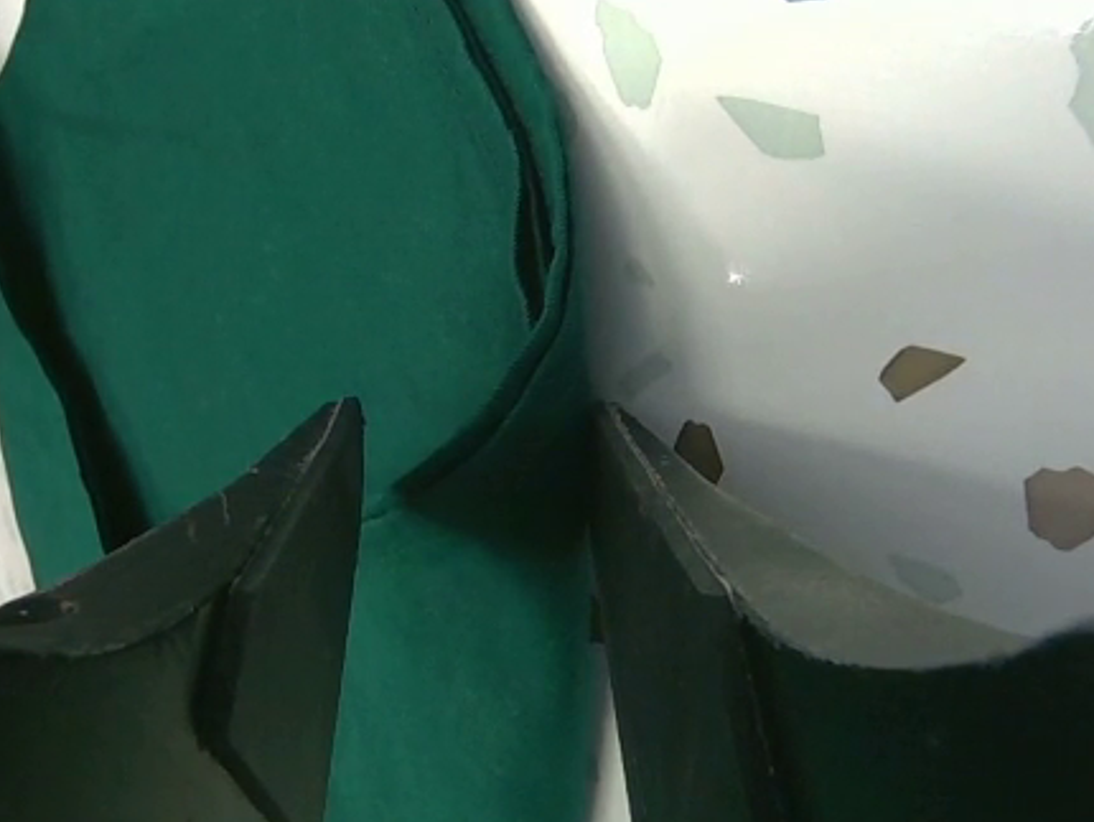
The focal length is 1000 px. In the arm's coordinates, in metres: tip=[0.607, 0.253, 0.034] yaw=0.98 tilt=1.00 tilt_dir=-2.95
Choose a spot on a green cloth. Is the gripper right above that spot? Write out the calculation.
Green cloth: at (263, 161)
Spot straight below the gripper: (487, 419)
Gap right in the picture ≈ -0.075 m
Gap up in the picture ≈ 0.033 m
Picture right, in the arm's axes = (cos(yaw), sin(yaw)) = (cos(0.98), sin(0.98)) = (0.557, 0.830)
Picture up, in the arm's axes = (-sin(yaw), cos(yaw)) = (-0.830, 0.557)
Move = gap right × picture right + gap up × picture up = -0.075 × (0.557, 0.830) + 0.033 × (-0.830, 0.557) = (-0.069, -0.044) m
New position = tip + move = (0.607, 0.253) + (-0.069, -0.044) = (0.538, 0.209) m
Length of the move = √((-0.069)² + (-0.044)²) = 0.082 m
Lined up (within 0.02 m)? 0.082 ≥ 0.02, so no
